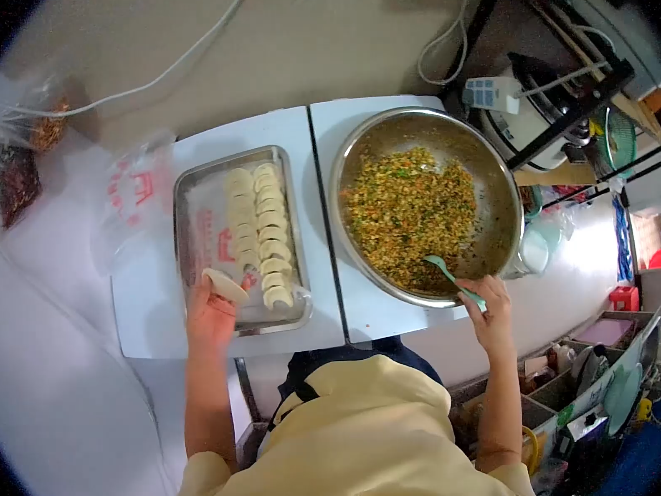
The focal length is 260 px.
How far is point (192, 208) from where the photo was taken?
1.622ft

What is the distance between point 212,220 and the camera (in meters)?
0.498

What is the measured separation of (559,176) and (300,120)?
784mm

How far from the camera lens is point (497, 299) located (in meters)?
0.295

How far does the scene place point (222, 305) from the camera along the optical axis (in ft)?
1.090

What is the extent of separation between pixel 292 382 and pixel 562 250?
198.8cm

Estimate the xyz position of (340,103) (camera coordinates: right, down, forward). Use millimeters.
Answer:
(22, -330, 521)

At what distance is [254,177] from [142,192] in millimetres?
297

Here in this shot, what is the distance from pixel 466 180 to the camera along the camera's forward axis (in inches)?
18.60

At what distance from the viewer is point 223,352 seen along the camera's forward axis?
1.031ft

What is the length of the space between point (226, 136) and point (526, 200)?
1.124 metres

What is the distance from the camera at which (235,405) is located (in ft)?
3.523

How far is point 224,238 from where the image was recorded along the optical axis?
493 millimetres

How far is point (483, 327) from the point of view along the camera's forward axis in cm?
30.3

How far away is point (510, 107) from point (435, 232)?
0.294 meters

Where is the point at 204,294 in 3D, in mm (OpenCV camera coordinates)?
(-159, 57, 292)

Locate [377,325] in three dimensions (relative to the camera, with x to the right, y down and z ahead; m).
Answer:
(0.087, 0.146, 0.462)
